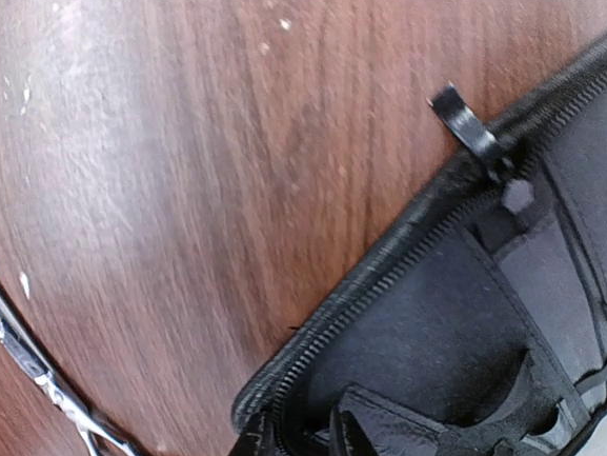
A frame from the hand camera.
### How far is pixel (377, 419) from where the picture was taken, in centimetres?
10.8 centimetres

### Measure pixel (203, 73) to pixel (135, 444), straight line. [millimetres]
149 millimetres

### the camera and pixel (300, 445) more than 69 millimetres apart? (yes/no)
Yes

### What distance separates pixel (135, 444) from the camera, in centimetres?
12.5 centimetres

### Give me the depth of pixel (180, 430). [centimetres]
12.2 centimetres

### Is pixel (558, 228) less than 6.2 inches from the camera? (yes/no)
Yes

